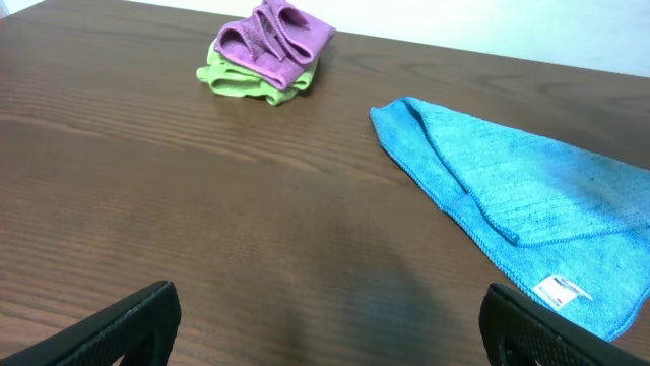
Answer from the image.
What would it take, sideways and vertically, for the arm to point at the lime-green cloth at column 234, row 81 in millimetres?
Left 106 millimetres and up 11 millimetres

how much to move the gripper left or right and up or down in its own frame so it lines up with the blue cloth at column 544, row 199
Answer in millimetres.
Right 216 millimetres and down 85 millimetres

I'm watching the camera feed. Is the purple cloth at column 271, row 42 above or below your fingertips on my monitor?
Above

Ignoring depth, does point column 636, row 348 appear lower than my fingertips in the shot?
Yes

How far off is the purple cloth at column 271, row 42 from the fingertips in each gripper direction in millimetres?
Left 61 millimetres, up 52 millimetres and forward 320 millimetres

